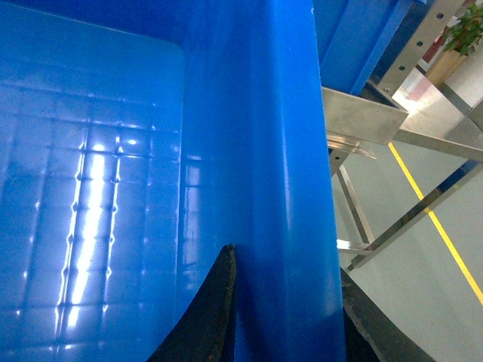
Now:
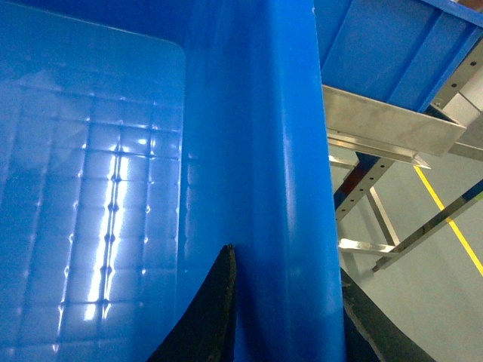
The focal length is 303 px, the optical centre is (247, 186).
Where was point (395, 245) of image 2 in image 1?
[369, 242]
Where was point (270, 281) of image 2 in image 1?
on the gripper
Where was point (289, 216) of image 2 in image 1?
moved
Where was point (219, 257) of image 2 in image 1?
on the gripper
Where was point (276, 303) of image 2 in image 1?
on the gripper
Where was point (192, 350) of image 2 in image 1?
on the gripper
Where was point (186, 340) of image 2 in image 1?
on the gripper
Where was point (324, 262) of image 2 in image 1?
on the gripper
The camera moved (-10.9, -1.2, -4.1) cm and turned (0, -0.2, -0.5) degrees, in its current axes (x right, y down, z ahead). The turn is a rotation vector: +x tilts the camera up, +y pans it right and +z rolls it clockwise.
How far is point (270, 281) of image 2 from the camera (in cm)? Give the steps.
Same point in image 1: it moves with the camera, so can't triangulate
Depth ~ 7.4 cm
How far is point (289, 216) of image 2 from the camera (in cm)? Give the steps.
Same point in image 1: it moved, so can't triangulate
Depth ~ 7.2 cm
